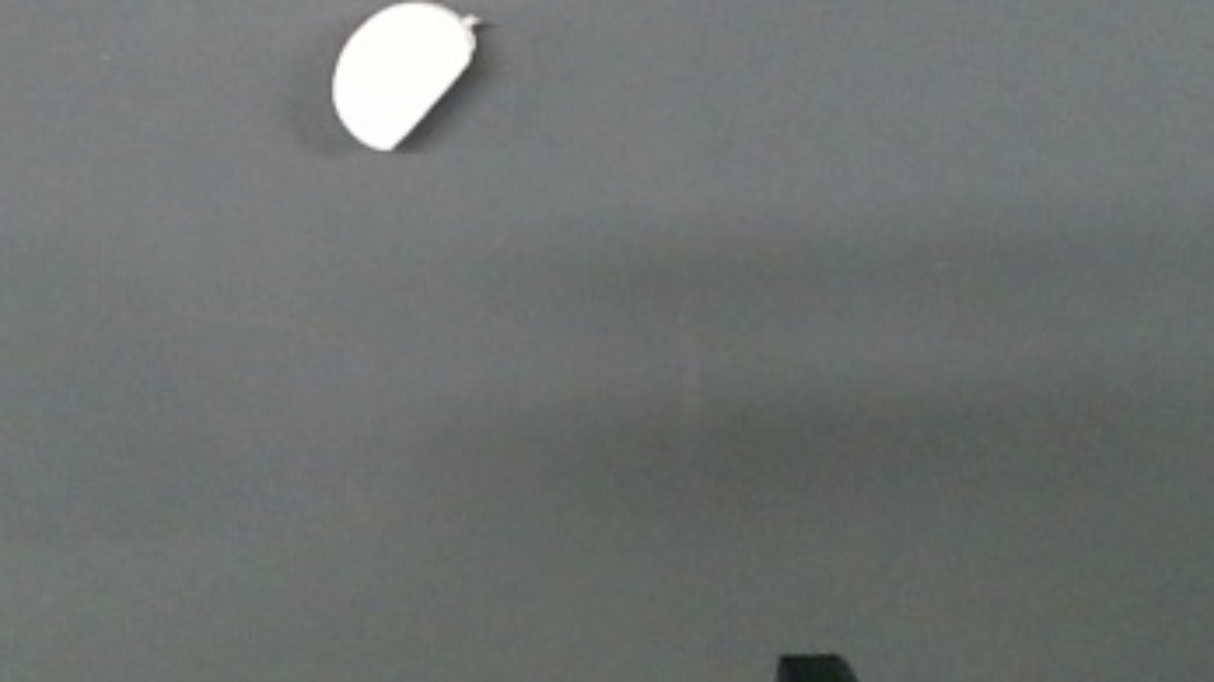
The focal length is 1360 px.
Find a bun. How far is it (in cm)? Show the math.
Location: (397, 78)
Endpoints: (343, 128), (450, 8)
Span in pixels = √((450 - 343)² + (128 - 8)²) = 161 px
Actual span ≈ 6.6 cm
Depth = focal length × actual span / span in pixels = 1360 × 6.6 / 161 = 55.8 cm
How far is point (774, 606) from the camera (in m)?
0.634
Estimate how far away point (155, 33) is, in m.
0.568
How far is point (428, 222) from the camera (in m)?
0.589
